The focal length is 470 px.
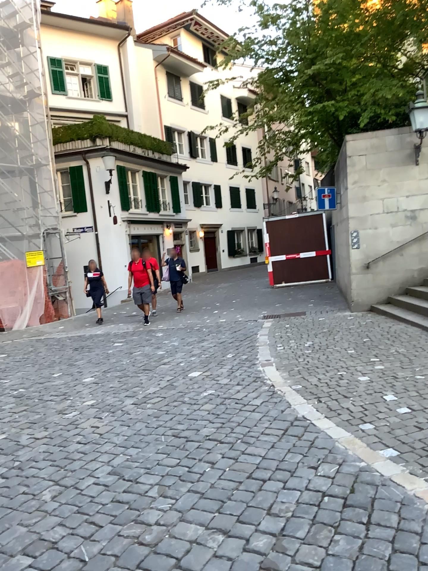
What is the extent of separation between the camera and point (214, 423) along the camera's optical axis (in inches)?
155

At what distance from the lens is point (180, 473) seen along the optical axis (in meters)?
3.08

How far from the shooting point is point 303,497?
8.70ft

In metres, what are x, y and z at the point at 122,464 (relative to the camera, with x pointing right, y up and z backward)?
(-0.63, -1.28, -3.29)

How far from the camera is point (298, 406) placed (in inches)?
165

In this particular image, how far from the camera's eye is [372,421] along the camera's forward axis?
12.0 feet

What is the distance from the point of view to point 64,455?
3521 millimetres

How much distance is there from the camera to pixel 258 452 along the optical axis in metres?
3.30

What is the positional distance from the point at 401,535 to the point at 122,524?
4.65 ft

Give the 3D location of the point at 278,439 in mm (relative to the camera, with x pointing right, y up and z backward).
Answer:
(485, -1183, -3504)

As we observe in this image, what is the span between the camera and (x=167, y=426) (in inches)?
156

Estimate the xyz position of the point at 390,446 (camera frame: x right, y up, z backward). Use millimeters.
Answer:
(1196, -1126, -3201)

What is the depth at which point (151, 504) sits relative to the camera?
2727 mm

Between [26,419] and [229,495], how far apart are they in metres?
2.47
